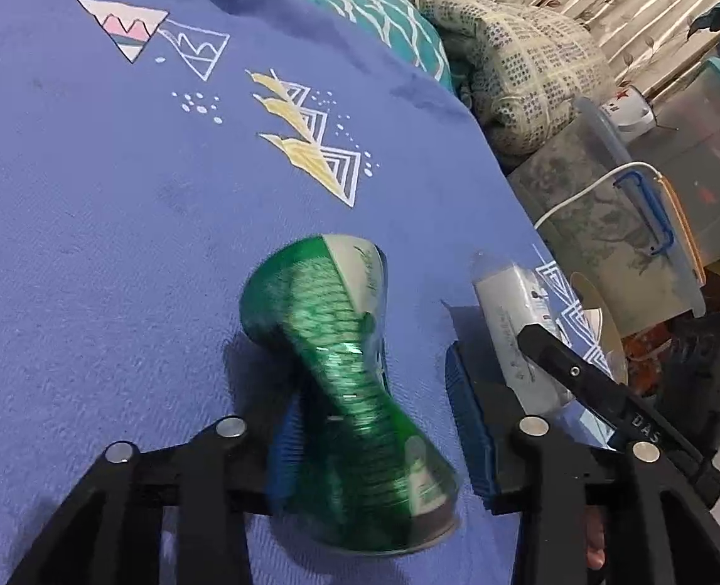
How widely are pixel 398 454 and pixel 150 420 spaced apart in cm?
8.6

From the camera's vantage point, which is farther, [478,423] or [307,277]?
[307,277]

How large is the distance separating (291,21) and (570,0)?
3.971ft

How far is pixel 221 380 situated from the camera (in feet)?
0.46

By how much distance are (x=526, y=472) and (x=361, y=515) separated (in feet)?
0.14

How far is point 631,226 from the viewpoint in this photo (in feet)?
1.79

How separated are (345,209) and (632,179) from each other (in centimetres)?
54.2

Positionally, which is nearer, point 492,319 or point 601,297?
point 492,319

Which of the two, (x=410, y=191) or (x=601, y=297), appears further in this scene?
(x=601, y=297)

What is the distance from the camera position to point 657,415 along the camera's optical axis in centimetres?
14.6

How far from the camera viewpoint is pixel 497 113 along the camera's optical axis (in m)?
0.63

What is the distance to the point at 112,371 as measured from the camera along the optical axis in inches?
4.48

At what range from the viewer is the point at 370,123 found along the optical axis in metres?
0.34

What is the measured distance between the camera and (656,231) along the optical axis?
0.50 m

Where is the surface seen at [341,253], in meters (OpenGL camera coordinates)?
(-0.005, 0.011, -0.111)

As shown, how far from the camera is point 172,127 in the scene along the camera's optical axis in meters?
0.18

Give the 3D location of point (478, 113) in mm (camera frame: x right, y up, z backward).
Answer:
(241, 364, -703)

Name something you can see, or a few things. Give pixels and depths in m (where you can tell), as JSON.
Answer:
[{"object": "crushed green can", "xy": [353, 394], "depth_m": 0.096}, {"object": "blue bed cover", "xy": [49, 218]}]
